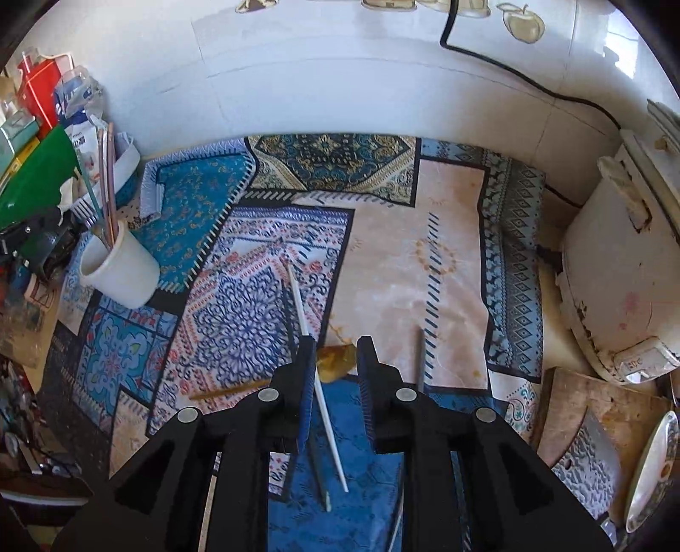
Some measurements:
<question>Find the depth of pixel 352,338.</question>
<answer>24.7 cm</answer>
<question>Give the depth of pixel 230,302 relative to the camera.</question>
<answer>27.9 cm</answer>
<question>Can you tell how far pixel 312,144 is from the camera?</question>
<answer>32.0 cm</answer>
<question>Determine whether pixel 160,246 is positioned farther from the camera than pixel 500,202. Answer yes or no.</question>
<answer>Yes</answer>
